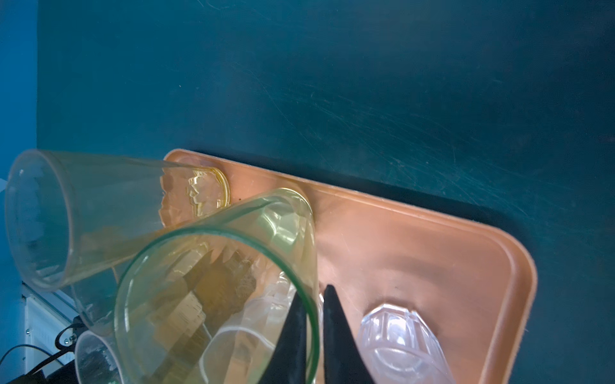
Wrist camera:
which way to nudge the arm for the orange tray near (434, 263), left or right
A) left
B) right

B)

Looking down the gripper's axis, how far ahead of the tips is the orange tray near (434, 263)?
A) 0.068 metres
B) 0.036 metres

A)

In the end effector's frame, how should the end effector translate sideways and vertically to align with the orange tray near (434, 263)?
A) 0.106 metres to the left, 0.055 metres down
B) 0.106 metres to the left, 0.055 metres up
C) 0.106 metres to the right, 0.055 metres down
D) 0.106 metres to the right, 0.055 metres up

C)

